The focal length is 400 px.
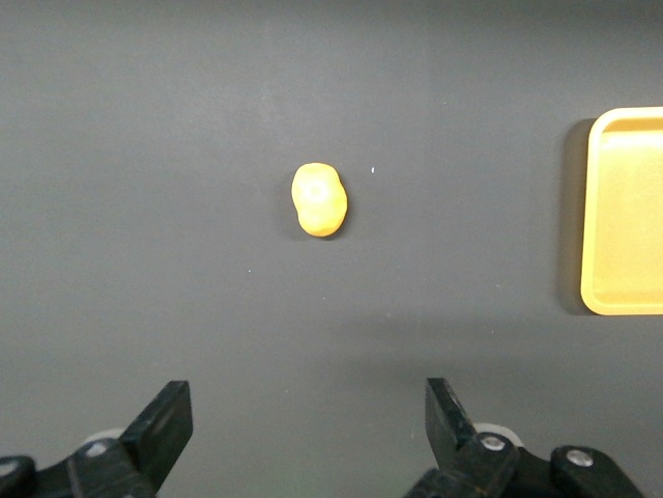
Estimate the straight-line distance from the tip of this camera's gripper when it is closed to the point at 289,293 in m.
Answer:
0.40

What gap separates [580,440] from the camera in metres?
0.58

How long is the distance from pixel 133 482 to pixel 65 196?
590 mm

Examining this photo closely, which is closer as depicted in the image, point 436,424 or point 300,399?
point 436,424

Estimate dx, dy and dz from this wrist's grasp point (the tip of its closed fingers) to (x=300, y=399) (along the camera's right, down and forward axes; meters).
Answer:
(-0.039, 0.151, 0.419)

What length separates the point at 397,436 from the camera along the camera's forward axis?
1.923ft

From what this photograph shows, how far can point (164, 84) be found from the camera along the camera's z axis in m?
0.53

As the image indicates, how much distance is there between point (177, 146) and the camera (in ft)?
1.78

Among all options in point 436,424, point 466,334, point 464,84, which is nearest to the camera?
point 436,424

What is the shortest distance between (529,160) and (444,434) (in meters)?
0.50

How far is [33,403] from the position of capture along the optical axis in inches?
23.49

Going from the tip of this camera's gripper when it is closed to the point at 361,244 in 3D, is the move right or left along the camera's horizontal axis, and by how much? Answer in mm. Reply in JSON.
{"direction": "right", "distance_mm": 46}

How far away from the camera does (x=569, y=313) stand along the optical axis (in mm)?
555

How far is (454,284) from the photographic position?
555mm

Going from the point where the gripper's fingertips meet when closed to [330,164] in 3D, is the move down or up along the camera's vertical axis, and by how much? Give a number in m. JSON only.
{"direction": "up", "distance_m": 0.182}

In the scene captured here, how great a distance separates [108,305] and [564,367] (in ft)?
2.16

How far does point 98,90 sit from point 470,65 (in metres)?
0.49

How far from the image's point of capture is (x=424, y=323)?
22.17 inches

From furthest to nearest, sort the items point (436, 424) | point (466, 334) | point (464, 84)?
point (466, 334)
point (464, 84)
point (436, 424)

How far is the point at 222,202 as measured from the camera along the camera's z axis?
55.0 cm

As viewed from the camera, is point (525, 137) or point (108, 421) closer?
point (525, 137)

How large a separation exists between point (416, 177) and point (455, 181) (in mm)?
51

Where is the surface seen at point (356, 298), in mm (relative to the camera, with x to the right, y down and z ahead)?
(31, 62, 562)

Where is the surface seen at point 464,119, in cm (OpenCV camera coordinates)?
(17.1, -17.6, 52.6)

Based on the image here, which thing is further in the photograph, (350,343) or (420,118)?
(350,343)

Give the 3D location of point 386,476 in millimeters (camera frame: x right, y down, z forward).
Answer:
(78, 332, 595)

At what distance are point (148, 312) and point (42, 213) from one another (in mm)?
202
